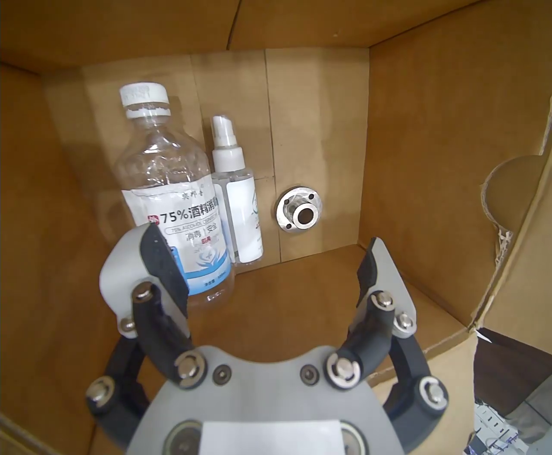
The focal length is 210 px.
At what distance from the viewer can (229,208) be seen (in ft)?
0.604

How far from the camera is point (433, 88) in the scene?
0.146 meters

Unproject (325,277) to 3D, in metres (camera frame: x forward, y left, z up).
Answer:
(0.234, -0.065, -0.055)

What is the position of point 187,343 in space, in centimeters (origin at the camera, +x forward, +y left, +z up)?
(6.7, 2.7, -3.8)

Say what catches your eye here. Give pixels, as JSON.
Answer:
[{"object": "slimmer clear spray bottle", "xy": [235, 194]}, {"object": "small round metal ring", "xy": [299, 212]}, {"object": "clear plastic bottle", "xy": [172, 194]}]

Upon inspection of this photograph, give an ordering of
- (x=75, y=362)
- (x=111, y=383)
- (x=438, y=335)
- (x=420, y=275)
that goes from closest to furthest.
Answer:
1. (x=111, y=383)
2. (x=75, y=362)
3. (x=438, y=335)
4. (x=420, y=275)

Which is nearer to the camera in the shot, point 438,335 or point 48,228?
point 48,228

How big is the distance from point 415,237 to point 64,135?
0.319 metres

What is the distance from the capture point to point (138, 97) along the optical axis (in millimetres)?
126

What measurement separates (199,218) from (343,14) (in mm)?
167

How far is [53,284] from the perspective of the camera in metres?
0.119

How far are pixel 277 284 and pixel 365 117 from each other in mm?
204

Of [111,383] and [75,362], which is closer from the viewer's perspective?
[111,383]

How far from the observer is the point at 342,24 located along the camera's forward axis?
0.135 meters

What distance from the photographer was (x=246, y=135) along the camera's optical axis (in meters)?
0.194

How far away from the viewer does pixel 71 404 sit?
0.345ft

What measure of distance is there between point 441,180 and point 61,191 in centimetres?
29.5

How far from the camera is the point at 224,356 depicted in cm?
6.0
